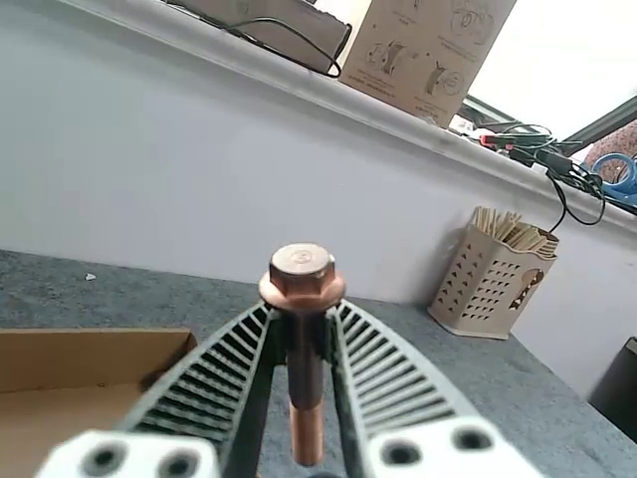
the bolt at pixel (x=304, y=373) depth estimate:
12.8 centimetres
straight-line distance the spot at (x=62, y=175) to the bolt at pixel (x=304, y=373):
39.1 centimetres
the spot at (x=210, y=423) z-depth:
8.4 centimetres
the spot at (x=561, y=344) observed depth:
89.6 centimetres
